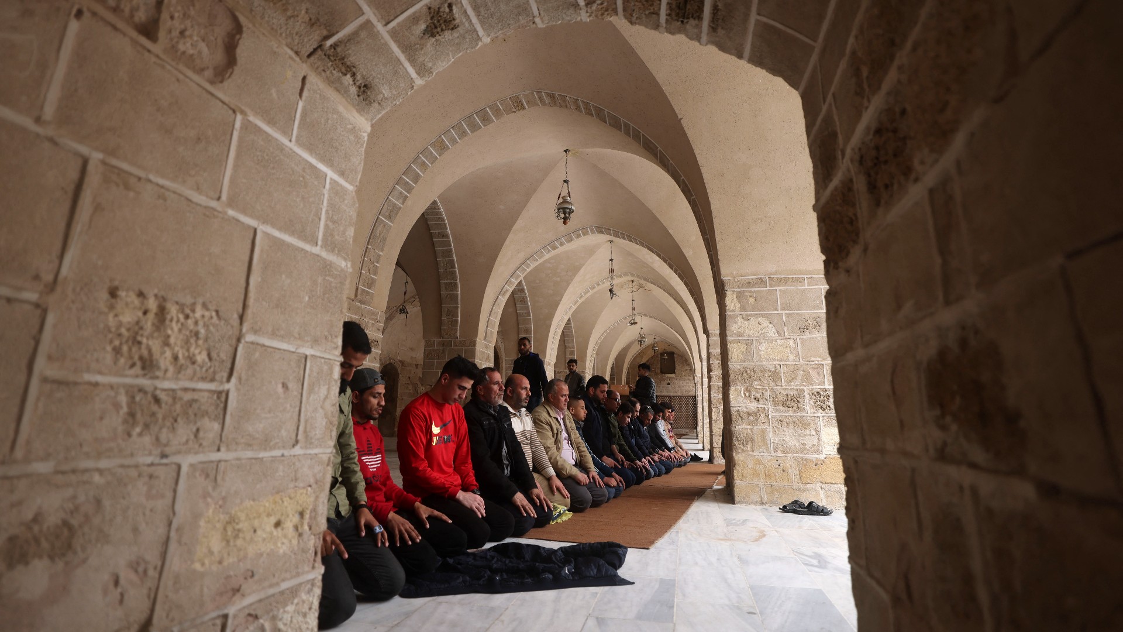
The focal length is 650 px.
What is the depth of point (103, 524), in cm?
106.5
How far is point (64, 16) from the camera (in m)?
1.032
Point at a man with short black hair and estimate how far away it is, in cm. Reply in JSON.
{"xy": [352, 512], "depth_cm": 219.5}
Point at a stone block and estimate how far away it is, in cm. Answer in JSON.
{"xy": [153, 291], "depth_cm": 113.8}
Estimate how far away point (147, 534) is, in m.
1.116
